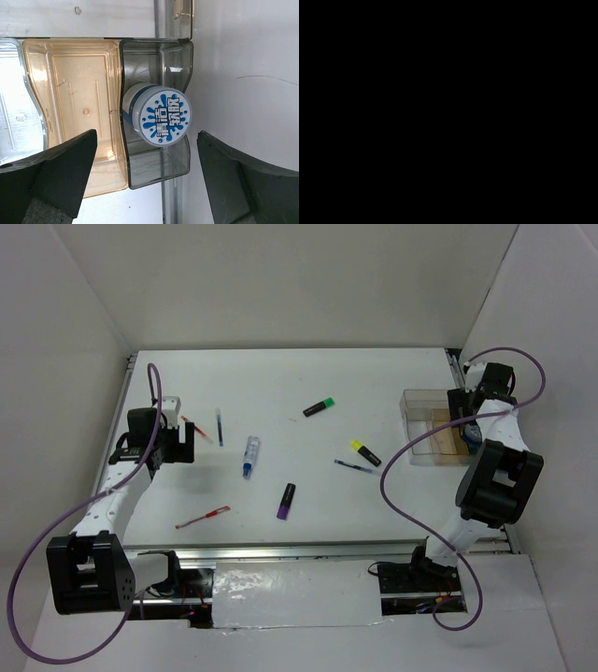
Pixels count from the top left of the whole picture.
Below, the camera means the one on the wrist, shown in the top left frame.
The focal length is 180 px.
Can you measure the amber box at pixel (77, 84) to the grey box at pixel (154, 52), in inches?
~4.2 in
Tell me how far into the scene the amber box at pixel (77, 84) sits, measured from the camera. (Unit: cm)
~22.5 cm
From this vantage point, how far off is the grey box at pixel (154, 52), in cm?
~24.3 cm
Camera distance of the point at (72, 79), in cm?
~22.2 cm
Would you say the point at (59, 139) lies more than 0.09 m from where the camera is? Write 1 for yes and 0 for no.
1
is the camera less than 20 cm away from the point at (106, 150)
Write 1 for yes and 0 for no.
0
